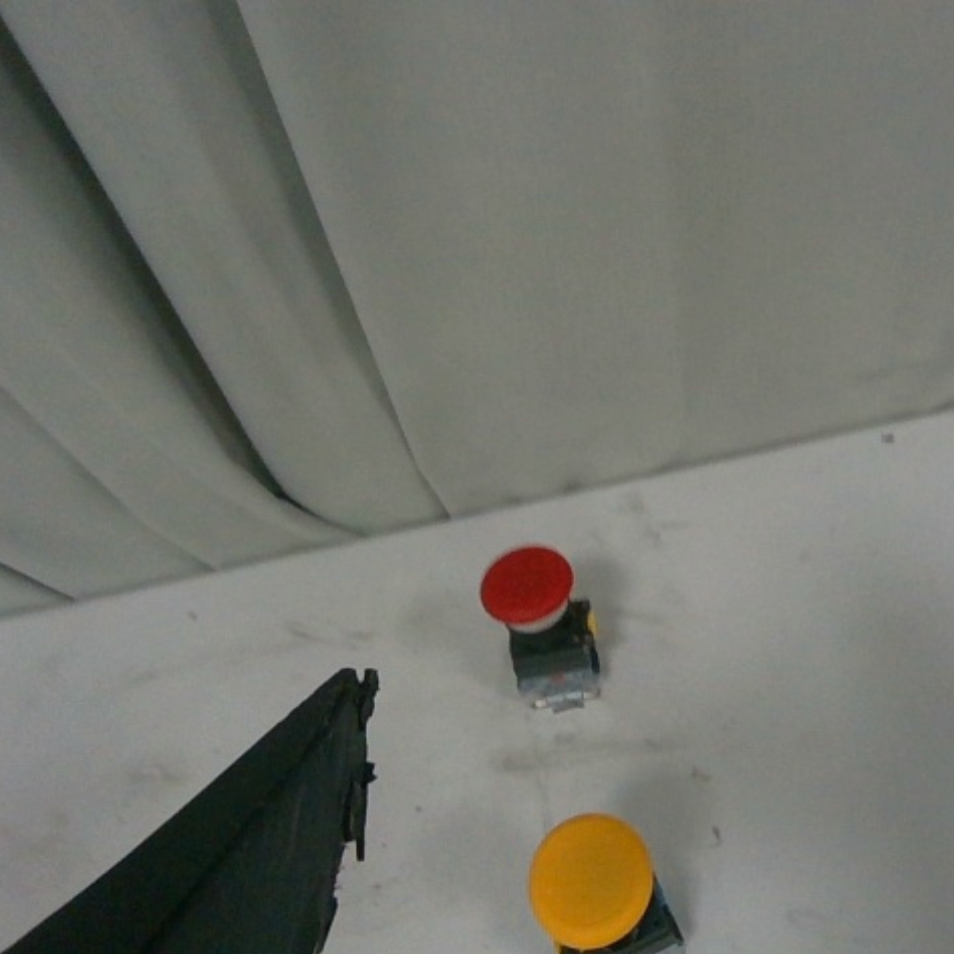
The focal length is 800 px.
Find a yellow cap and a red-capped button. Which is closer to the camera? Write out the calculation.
Yellow cap: pixel (590, 866), depth: about 24.0 cm
Red-capped button: pixel (528, 584), depth: about 32.0 cm
Comparison: 24.0 < 32.0
Closer to the camera: yellow cap
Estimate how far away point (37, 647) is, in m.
0.443
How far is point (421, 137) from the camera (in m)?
0.269
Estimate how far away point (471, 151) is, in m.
0.276
